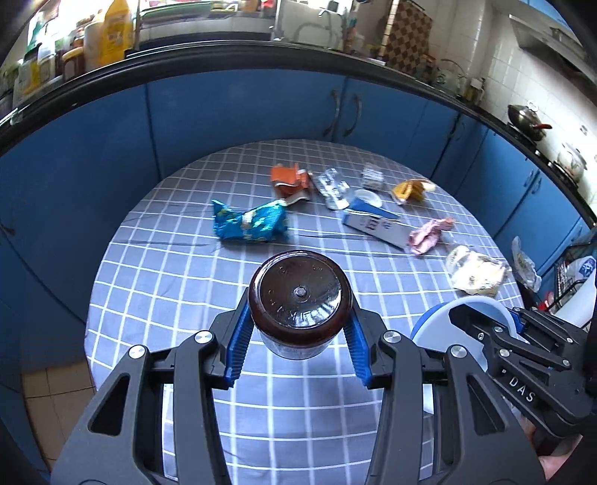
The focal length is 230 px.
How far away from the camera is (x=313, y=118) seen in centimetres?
42.2

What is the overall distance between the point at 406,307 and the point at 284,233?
14.5 centimetres

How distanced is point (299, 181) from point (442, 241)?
0.220 m

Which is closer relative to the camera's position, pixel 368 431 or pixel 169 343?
pixel 368 431

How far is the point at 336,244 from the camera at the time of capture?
25.1 centimetres

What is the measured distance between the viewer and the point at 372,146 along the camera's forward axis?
0.584 metres

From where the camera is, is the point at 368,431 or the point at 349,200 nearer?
the point at 368,431

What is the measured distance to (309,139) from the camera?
1.501 ft

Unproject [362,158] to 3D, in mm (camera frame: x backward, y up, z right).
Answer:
(-410, 156, 123)

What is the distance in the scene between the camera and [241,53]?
0.835ft

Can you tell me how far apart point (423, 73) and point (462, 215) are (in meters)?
1.373

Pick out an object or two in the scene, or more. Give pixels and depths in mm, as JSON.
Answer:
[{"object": "table", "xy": [186, 269], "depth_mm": 199}, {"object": "white-and-blue carton", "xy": [373, 223], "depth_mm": 257}, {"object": "brown jar lid", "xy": [300, 293], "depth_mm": 96}]

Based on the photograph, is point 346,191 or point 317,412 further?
point 346,191

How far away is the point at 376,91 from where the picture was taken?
44.1cm

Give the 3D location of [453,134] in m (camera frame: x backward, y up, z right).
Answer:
(-0.800, 0.489, 0.720)

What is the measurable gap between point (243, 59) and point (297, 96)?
0.130 metres

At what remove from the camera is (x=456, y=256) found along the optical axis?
237 mm

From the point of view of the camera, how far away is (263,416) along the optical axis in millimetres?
127
